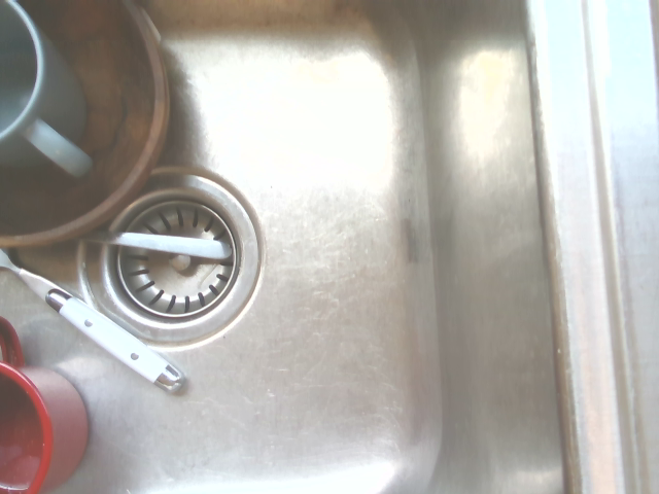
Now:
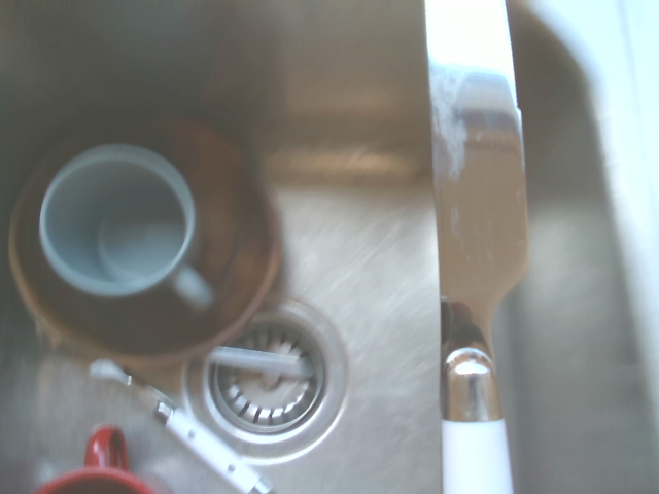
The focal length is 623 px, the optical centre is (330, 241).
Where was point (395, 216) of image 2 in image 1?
[314, 64]
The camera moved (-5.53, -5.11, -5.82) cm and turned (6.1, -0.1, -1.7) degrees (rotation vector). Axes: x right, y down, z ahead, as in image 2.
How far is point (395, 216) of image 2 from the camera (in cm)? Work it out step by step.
Same point in image 1: (314, 64)
Lens distortion: small
With the camera's turn undone = (314, 64) rotated by (-6.1, 0.1, 1.7) degrees = (320, 133)
Disparity in y = 133 - 216 = -83 px
Pixels from centre = 133 - 241 = -108 px
Depth = (focal length × move down - pixels from centre × move ahead) / disparity = (623 × (-5.11) - (-108) × (-5.82)) / (-83) = (-3183.53 - 628.56) / (-83) = -3812.09 / (-83) = 45.9 cm
